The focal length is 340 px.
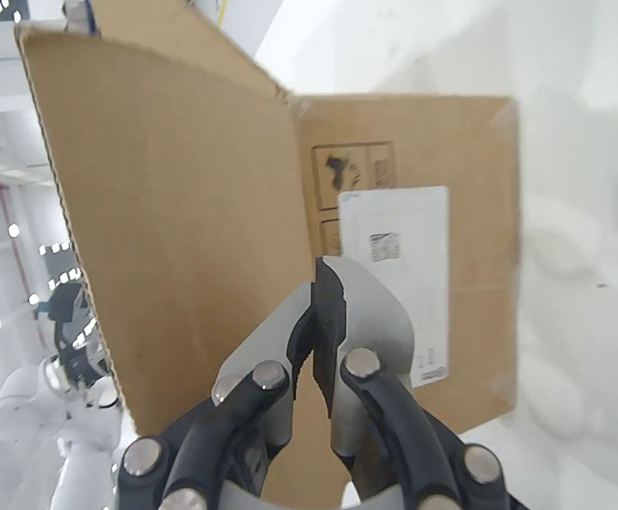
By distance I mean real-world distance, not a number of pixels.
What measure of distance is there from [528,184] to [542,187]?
0.036 ft

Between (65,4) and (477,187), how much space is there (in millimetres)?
6371

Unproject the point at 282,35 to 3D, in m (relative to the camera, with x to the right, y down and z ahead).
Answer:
(-0.048, -0.369, 0.595)

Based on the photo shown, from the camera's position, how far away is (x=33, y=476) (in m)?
5.337

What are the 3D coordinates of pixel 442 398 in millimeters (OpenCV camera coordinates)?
(91, 100, 228)

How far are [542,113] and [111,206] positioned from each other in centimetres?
24.0

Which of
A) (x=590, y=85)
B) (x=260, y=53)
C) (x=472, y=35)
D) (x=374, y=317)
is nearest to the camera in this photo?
(x=374, y=317)

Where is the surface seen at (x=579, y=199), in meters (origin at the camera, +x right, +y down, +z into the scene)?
(0.159, -0.034, 0.194)

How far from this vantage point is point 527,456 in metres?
0.251

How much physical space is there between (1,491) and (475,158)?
737.1 cm

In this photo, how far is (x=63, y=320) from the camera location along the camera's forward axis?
0.466m

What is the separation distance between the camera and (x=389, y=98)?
196 millimetres

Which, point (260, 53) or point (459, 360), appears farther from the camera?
point (260, 53)

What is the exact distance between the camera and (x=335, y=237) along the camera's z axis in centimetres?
19.0

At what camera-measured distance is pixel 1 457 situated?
4.795m

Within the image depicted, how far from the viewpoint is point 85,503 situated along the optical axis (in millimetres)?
519

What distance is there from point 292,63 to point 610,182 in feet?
1.707

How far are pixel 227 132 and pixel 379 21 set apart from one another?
0.962ft

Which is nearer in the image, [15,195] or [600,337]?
[600,337]

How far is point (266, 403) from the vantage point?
7.7cm

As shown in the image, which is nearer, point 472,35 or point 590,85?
point 590,85

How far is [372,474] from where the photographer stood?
76 millimetres

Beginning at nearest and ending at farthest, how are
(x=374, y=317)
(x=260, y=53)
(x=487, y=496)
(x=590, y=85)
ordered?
(x=487, y=496) < (x=374, y=317) < (x=590, y=85) < (x=260, y=53)
